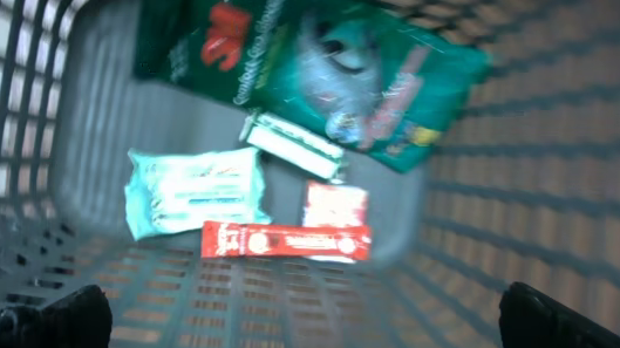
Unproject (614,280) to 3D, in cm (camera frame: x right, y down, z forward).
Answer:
(16.4, 5.7, 20.4)

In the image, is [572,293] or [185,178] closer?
[572,293]

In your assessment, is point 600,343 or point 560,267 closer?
point 600,343

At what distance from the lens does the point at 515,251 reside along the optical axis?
0.878 ft

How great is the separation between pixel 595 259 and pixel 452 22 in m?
0.202

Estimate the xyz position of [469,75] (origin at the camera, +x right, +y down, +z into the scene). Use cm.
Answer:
(13.9, -8.6, 33.2)

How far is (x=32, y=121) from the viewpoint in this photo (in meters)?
0.305

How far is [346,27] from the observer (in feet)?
1.122

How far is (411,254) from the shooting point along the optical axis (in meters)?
0.379

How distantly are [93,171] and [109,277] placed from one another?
0.117 metres

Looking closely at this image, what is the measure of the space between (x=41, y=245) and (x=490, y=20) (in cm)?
39.2

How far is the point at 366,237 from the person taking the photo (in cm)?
39.1

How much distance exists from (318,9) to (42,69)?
0.234 metres

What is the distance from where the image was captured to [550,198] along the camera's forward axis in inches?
9.67

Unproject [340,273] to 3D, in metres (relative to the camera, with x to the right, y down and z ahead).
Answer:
(0.029, 0.093, 0.357)

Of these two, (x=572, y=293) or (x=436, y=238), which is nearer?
(x=572, y=293)

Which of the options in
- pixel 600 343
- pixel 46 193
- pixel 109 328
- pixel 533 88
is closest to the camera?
pixel 600 343

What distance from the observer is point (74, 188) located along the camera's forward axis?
1.146 ft

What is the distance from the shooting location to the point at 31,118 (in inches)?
11.94

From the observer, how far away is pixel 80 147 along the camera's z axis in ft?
1.144

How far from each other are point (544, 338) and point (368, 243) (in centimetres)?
31.8

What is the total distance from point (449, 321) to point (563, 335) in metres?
0.235

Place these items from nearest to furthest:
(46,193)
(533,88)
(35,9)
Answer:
(533,88) < (35,9) < (46,193)
